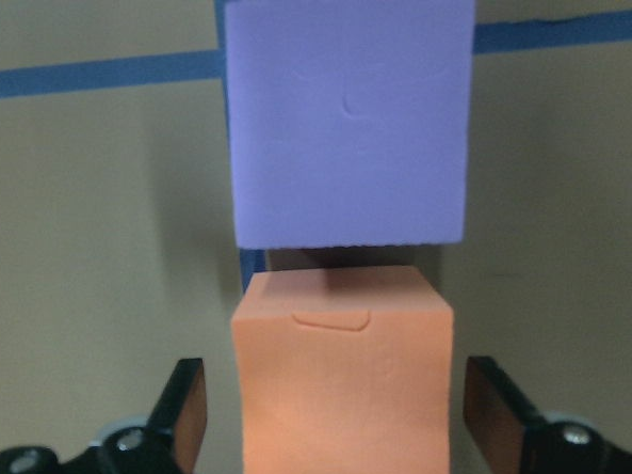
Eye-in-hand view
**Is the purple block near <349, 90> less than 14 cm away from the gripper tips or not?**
Yep.

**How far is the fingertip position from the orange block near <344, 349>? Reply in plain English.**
The gap between the jaw tips and the orange block near <344, 349> is about 0.9 in.

